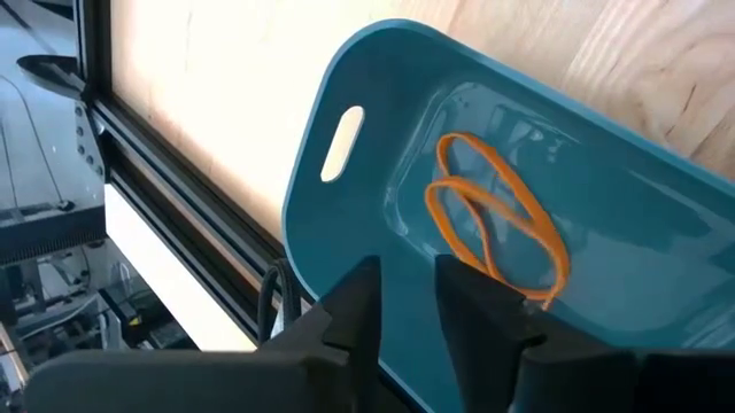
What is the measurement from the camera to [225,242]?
0.826ft

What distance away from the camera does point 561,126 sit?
132 millimetres

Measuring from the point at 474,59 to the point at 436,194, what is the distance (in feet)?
0.232

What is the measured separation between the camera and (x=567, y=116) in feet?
0.418

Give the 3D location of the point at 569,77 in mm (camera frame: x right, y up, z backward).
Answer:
(70, 46, -129)

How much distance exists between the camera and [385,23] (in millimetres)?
102

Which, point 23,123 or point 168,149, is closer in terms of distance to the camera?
point 168,149

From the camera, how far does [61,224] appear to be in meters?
1.588

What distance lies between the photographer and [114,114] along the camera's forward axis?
1.041 feet

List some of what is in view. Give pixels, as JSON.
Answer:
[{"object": "orange rubber band", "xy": [495, 220]}]

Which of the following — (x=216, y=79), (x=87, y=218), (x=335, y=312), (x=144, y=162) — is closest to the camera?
(x=335, y=312)

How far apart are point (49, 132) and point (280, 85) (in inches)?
104.47

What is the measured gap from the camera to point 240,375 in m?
0.035

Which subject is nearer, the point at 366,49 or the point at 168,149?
the point at 366,49

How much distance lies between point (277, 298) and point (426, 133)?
0.134m

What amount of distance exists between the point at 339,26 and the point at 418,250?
115 mm

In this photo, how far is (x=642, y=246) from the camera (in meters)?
0.127

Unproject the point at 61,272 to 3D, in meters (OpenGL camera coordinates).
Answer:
(-2.347, -0.475, -2.792)
